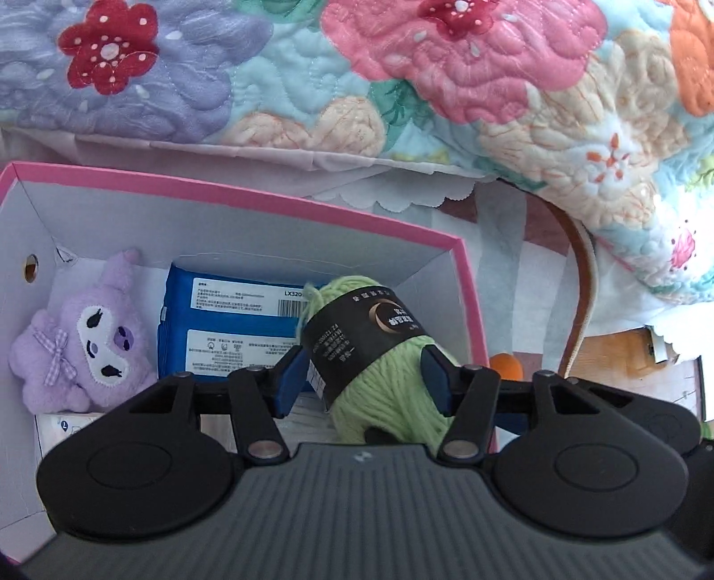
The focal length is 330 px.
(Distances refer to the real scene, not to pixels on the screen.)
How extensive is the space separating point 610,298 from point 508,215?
0.170 metres

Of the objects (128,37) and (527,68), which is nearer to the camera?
(128,37)

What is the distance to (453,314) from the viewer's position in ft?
0.645

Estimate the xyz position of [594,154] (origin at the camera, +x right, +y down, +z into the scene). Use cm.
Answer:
(14.0, -7.1, 15.3)

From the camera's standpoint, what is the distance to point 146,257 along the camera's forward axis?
187 millimetres

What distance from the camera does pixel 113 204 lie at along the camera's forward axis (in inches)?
5.34

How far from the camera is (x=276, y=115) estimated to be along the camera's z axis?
164 mm

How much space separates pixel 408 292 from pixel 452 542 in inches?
8.25

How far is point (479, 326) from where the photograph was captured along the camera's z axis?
17.7 cm

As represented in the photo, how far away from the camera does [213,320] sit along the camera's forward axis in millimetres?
200

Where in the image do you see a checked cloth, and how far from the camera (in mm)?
(504,232), 337 mm

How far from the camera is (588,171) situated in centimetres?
16.4

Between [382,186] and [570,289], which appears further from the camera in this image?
[570,289]

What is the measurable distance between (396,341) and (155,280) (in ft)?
0.541

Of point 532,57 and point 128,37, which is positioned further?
point 532,57

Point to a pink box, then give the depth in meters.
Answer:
[286,210], 0.162 meters

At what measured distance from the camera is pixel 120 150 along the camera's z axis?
130mm

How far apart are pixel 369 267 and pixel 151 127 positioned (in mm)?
160

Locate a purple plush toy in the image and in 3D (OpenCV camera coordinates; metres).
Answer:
[85, 344], at (-0.152, 0.039, 0.135)

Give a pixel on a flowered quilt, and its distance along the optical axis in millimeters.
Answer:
[402, 85], 186 millimeters

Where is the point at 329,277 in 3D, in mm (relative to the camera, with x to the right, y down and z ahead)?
(-22, 2, 235)
